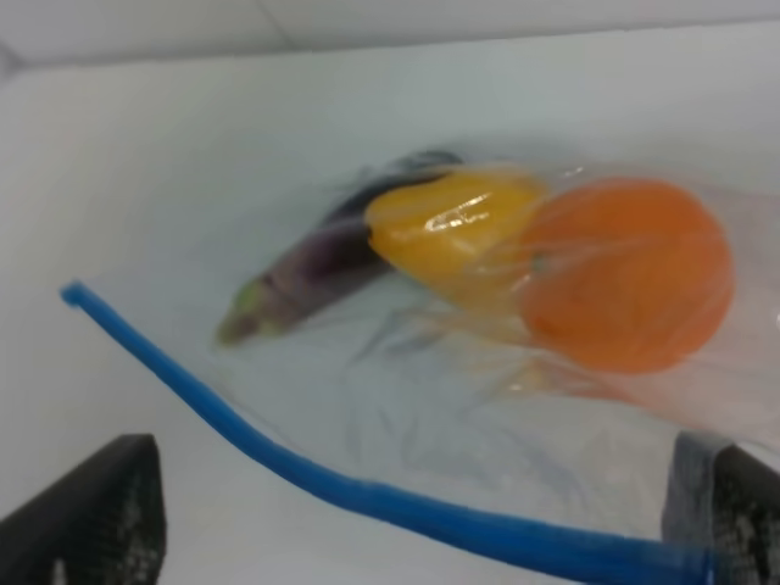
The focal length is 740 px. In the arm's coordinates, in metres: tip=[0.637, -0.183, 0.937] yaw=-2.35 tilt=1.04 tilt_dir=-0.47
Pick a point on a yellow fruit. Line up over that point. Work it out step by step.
Yellow fruit: pixel (458, 224)
Spot straight below the gripper: below the picture
Offset right in the picture ≈ -0.037 m
Offset up in the picture ≈ 0.166 m
Picture right, in the arm's axes = (cos(yaw), sin(yaw)) = (cos(-2.35), sin(-2.35)) = (-0.703, -0.711)
Picture up, in the arm's axes = (-sin(yaw), cos(yaw)) = (0.711, -0.703)
Move = offset right × picture right + offset up × picture up = -0.037 × (-0.703, -0.711) + 0.166 × (0.711, -0.703) = (0.144, -0.090) m
Target = tip + move = (0.637, -0.183) + (0.144, -0.090) = (0.781, -0.273) m
Distance to move = √(0.144² + (-0.090)²) = 0.170 m
Lined up before moving (within 0.02 m)? 0.170 ≥ 0.02, so no
